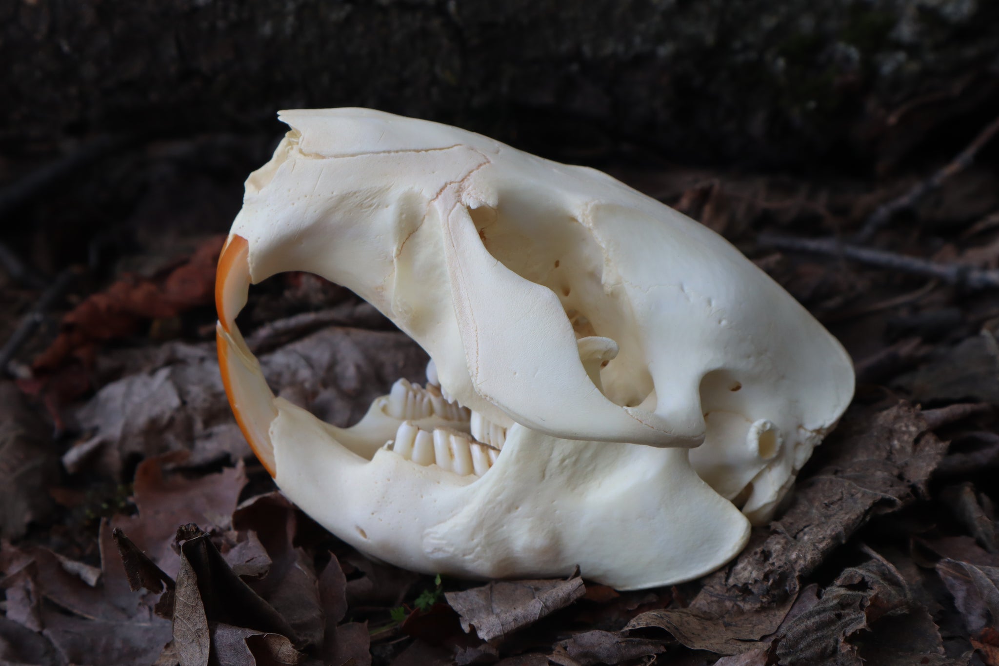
The distance between the lens and the curled dry leaf seen at 204,402 is 0.22 m.
